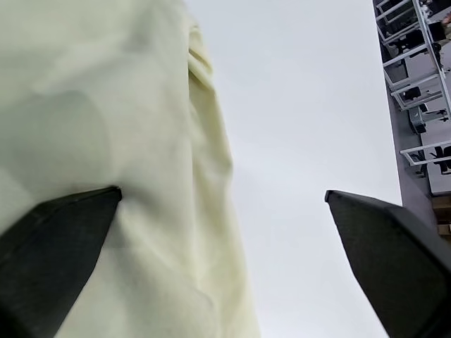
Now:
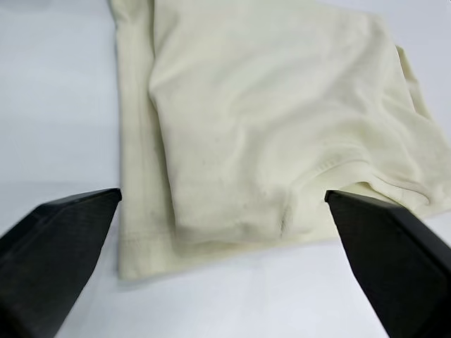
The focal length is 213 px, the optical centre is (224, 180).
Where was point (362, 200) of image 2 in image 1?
on the gripper
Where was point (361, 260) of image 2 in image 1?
on the gripper
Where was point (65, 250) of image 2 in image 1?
on the gripper
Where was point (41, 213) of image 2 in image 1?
on the gripper
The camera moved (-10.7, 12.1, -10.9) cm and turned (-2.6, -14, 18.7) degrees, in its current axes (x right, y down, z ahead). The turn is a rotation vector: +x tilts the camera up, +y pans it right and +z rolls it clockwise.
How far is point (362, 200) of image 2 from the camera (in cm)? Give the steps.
Same point in image 1: it moves with the camera, so can't triangulate
Estimated depth ~ 7.8 cm
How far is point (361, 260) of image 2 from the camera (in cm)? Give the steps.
Same point in image 1: it moves with the camera, so can't triangulate
Estimated depth ~ 7.6 cm
